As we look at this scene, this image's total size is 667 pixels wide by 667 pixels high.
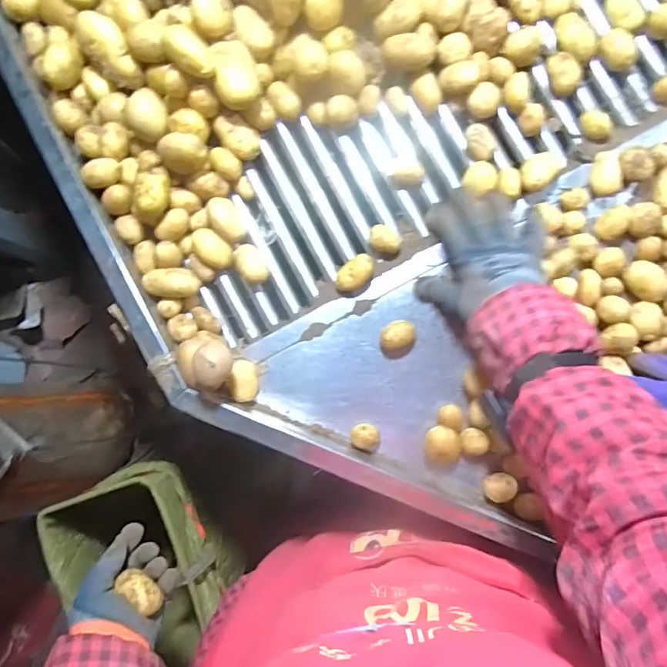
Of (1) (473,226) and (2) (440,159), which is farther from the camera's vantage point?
(2) (440,159)

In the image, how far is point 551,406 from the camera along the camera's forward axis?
36.6cm

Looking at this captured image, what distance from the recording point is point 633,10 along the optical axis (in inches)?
21.50

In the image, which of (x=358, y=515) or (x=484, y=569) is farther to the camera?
(x=358, y=515)

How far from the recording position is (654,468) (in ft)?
0.98

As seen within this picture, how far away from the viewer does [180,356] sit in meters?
0.53

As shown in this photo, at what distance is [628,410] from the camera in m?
0.34

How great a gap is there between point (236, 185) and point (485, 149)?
307 millimetres

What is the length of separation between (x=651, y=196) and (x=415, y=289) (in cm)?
29.8

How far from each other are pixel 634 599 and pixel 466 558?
9.75 inches

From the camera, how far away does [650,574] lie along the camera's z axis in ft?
0.85

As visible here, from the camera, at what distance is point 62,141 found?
0.56 m

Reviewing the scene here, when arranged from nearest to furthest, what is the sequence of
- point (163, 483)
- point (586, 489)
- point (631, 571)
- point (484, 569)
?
1. point (631, 571)
2. point (586, 489)
3. point (484, 569)
4. point (163, 483)

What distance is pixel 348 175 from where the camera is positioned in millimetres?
594

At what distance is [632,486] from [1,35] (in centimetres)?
80.5

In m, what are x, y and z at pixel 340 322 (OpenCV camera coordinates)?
(0.008, -0.014, 0.582)

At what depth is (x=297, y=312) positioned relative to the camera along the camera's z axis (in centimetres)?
58.9

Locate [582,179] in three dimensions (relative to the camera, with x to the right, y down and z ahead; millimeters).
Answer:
(300, -186, 561)

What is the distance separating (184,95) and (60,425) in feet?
2.67

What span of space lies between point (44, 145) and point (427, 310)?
50.0cm

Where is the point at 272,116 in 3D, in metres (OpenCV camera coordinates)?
(-0.075, -0.266, 0.571)

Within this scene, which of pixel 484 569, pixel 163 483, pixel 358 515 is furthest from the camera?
pixel 358 515

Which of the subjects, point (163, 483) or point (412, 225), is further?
point (163, 483)
